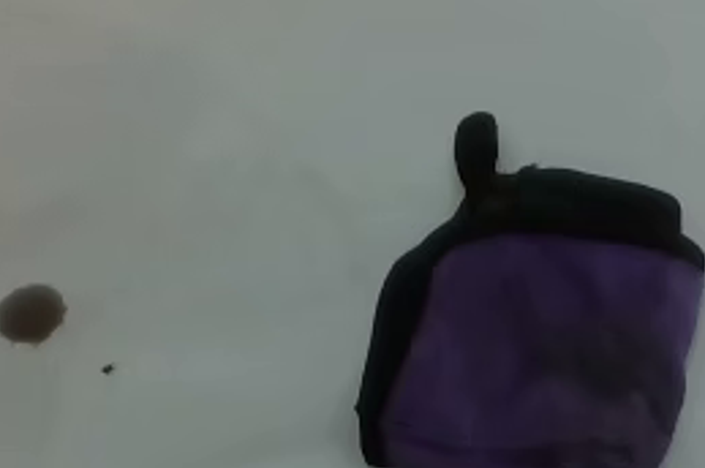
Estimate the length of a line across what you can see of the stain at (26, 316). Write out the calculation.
Actual span ~ 2.5 cm
Edge pixels: (6, 338), (54, 289)
Apparent span = sqrt((54 - 6)**2 + (338 - 289)**2) = 69 px
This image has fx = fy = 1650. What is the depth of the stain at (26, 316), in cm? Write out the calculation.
Depth = focal length * actual span / apparent span = 1650 * 2.5 / 69 = 59.8 cm
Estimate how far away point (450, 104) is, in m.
0.63
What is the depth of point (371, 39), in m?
0.65
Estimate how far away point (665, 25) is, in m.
0.65
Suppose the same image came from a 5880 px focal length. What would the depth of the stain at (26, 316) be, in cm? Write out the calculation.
Depth = focal length * actual span / apparent span = 5880 * 2.5 / 69 = 213.0 cm
